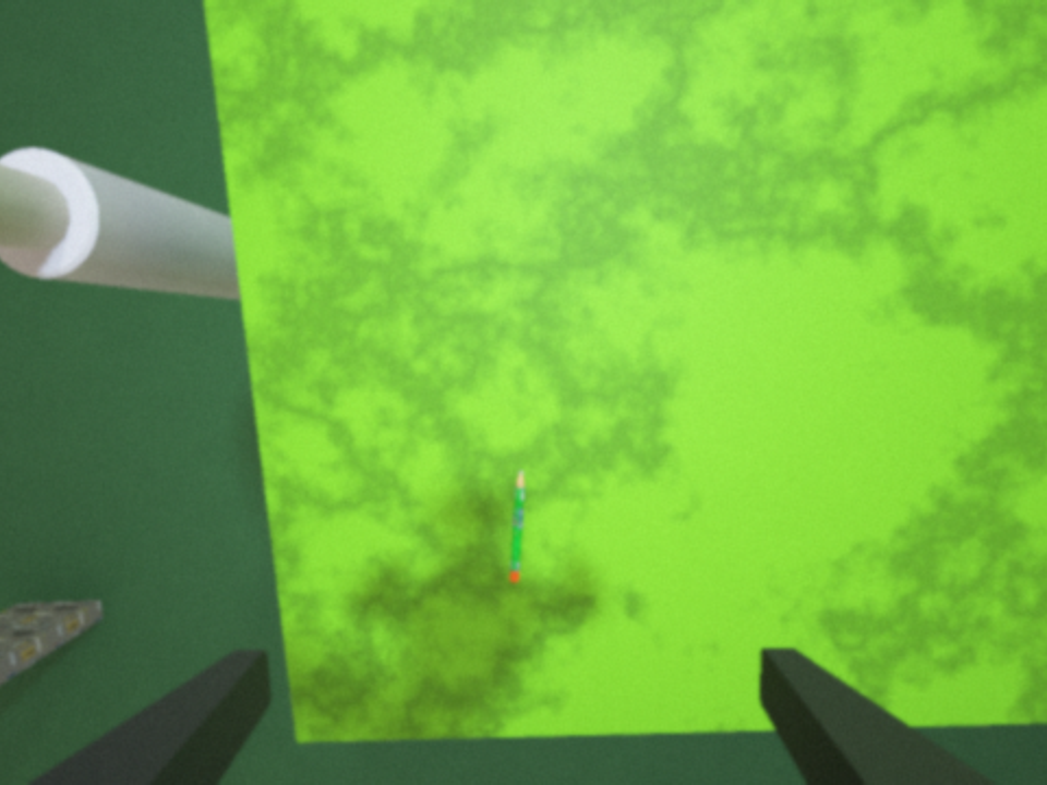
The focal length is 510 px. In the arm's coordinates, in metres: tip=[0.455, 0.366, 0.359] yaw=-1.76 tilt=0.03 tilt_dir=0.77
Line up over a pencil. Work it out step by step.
Pencil: at (518, 528)
Spot straight below the gripper: (533, 432)
Gap right in the picture ~ -0.014 m
Gap up in the picture ~ -0.073 m
Picture right, in the arm's axes = (cos(yaw), sin(yaw)) = (cos(-1.76), sin(-1.76)) = (-0.188, -0.982)
Picture up, in the arm's axes = (-sin(yaw), cos(yaw)) = (0.982, -0.188)
Move = gap right * picture right + gap up * picture up = -0.014 * (-0.188, -0.982) + (-0.073) * (0.982, -0.188) = (-0.069, 0.027) m
Goal = tip + move = (0.455, 0.366) + (-0.069, 0.027) = (0.386, 0.393) m
Length of the move = sqrt((-0.069)**2 + 0.027**2) = 0.074 m
Already lined up (within 0.02 m)? 0.074 >= 0.02, so no
